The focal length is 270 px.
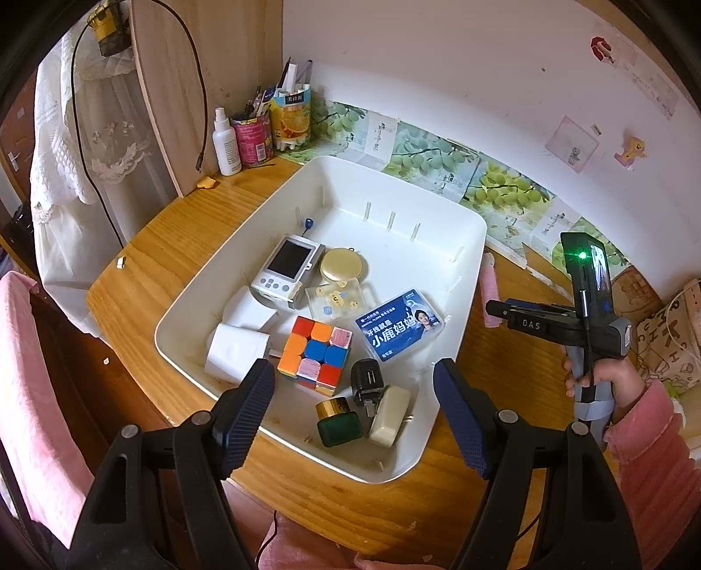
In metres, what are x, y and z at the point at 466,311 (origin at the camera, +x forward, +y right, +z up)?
(0.232, 0.106, -0.017)

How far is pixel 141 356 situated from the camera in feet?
0.845

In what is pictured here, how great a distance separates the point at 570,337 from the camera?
0.553 feet

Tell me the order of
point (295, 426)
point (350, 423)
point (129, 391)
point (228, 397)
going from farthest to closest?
1. point (129, 391)
2. point (295, 426)
3. point (350, 423)
4. point (228, 397)

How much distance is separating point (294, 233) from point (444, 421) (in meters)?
0.300

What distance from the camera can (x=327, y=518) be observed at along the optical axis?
7.72 inches

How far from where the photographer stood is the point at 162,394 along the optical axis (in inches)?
9.42

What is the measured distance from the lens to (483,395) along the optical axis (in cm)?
8.5

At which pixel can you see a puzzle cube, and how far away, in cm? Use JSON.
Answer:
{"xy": [316, 353], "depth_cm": 23.1}

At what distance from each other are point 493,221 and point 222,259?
1.429ft

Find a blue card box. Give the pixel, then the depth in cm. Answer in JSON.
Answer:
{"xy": [401, 325], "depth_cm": 27.3}

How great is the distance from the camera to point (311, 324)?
9.62 inches

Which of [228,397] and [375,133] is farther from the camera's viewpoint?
[375,133]

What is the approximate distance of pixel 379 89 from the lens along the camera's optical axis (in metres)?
0.368

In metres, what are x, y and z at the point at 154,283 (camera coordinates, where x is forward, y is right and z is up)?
(0.312, -0.282, 0.013)

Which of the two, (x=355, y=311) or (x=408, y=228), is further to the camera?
(x=408, y=228)

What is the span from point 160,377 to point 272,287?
7.07 inches

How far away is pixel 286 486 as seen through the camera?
8.29 inches

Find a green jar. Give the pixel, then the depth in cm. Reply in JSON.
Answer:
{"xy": [338, 423], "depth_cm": 21.7}

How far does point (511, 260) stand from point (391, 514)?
397mm
